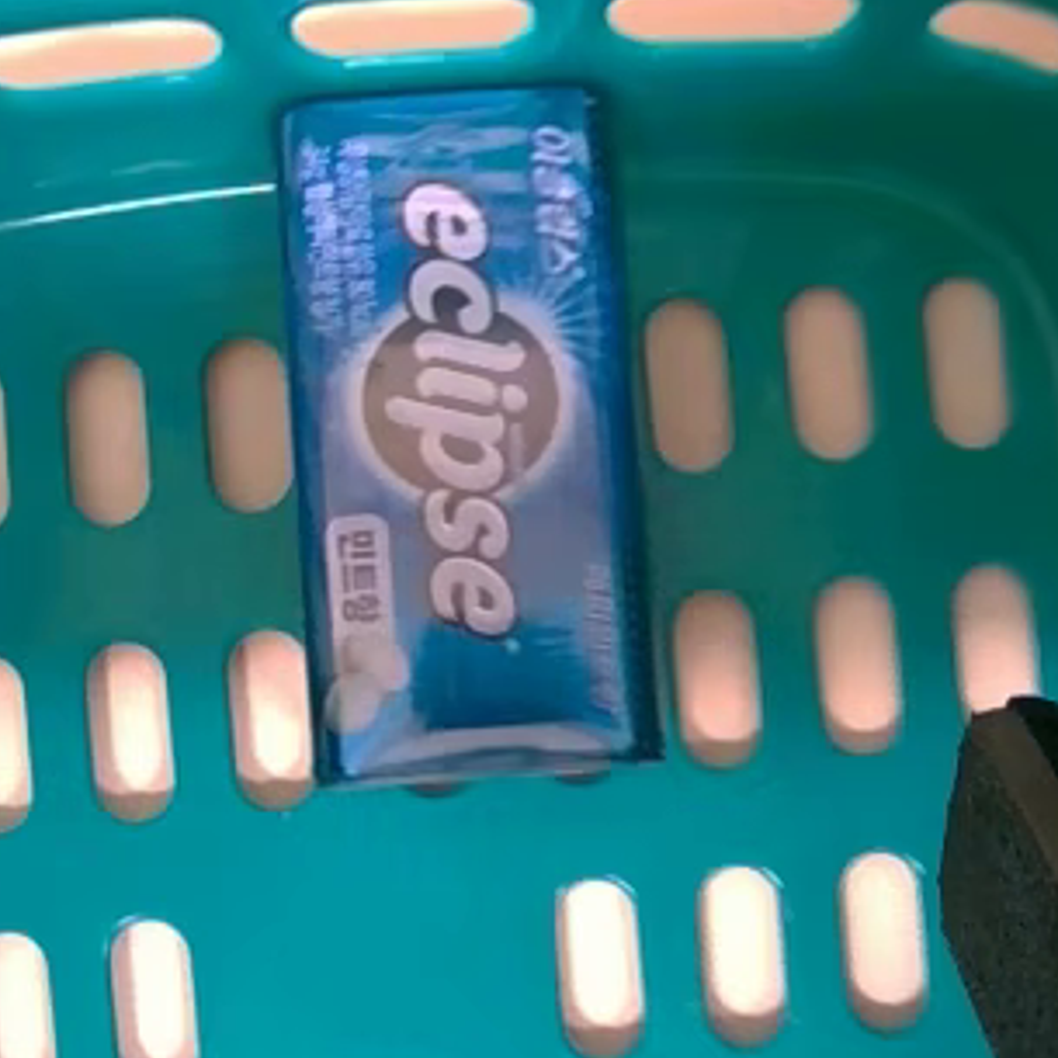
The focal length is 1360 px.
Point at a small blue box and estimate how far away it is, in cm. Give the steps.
Location: (466, 463)
Edges: (438, 94), (488, 772)
Span in the image = √((488 - 438)² + (772 - 94)²) = 680 px
Physical span ≈ 7.6 cm
Depth = focal length × physical span / span in the image = 1360 × 7.6 / 680 = 15.2 cm
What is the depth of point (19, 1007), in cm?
17.1
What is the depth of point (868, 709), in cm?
17.3
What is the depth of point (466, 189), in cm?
15.1
